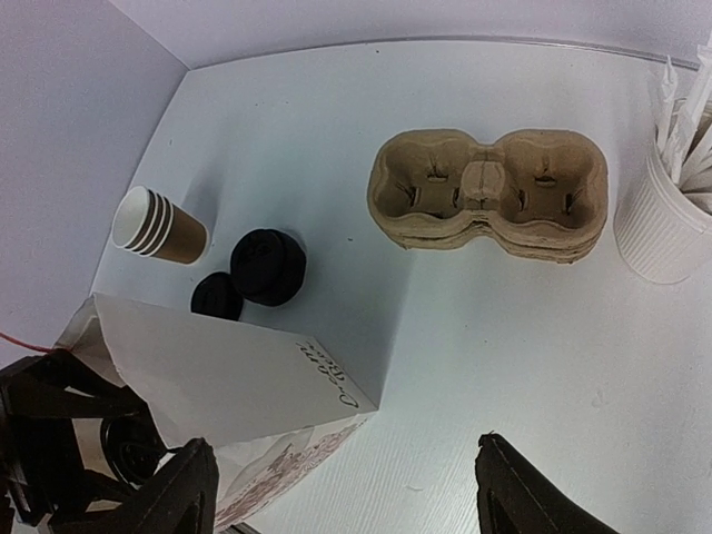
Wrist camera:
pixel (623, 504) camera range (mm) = 244
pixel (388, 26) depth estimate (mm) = 509
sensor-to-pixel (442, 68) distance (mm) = 457
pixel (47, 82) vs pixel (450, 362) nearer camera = pixel (450, 362)
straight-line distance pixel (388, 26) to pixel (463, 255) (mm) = 386
